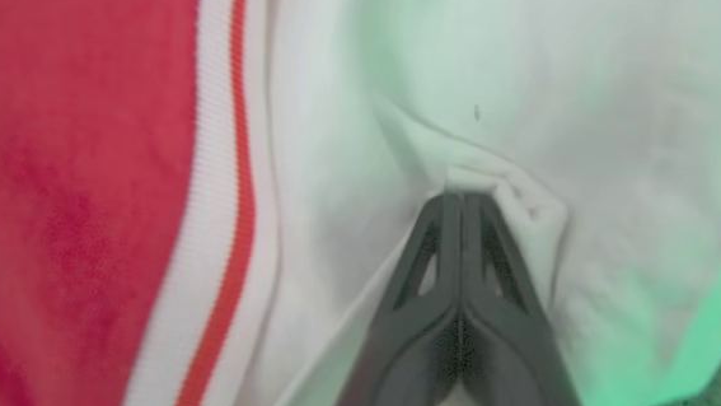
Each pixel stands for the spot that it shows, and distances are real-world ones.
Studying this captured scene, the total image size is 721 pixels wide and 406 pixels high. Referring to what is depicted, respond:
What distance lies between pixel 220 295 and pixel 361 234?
2.6 cm

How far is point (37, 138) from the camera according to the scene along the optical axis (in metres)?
0.12

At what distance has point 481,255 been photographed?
0.08m

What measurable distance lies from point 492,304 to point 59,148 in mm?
79

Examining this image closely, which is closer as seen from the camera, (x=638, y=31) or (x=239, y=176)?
(x=638, y=31)

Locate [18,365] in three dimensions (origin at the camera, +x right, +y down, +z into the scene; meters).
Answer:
(-0.057, 0.027, 0.119)

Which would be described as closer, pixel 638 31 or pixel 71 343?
pixel 638 31

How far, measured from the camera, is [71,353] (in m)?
0.12

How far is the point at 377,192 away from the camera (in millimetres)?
93

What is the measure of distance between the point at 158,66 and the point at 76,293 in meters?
0.04

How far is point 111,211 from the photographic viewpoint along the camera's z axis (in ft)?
0.36

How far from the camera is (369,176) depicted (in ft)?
0.30

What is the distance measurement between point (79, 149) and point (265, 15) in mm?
41

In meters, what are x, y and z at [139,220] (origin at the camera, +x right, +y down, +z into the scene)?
(-0.035, 0.002, 0.108)

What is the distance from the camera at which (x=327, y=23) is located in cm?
8.9

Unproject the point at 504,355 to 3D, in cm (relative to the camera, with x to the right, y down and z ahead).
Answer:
(1.6, 1.7, 7.0)

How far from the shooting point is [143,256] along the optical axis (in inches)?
4.28

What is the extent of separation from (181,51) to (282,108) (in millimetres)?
21

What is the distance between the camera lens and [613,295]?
8.0 centimetres
